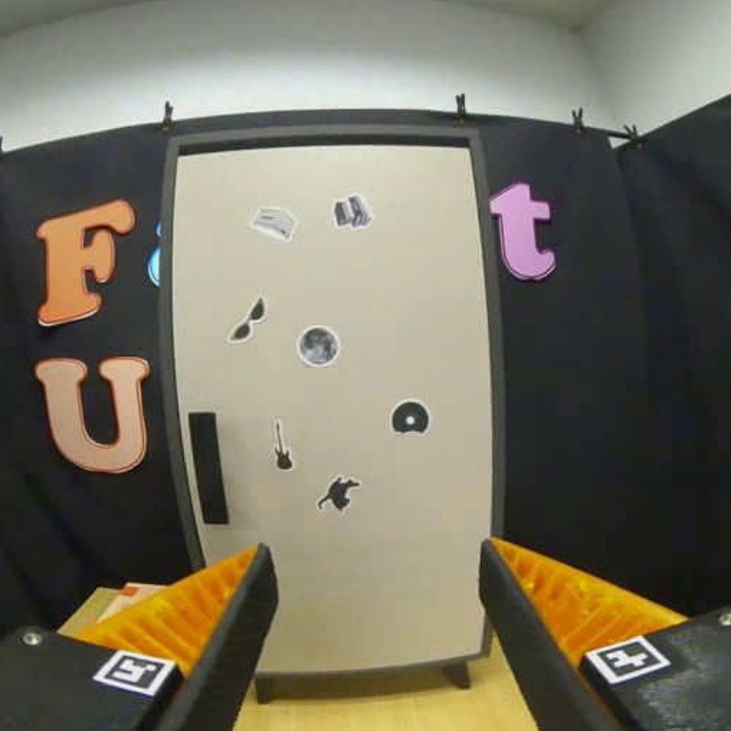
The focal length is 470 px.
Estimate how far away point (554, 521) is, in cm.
102.5
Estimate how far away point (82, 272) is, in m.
0.896
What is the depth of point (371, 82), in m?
1.138
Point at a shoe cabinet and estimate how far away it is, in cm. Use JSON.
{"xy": [333, 393], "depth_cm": 44.0}
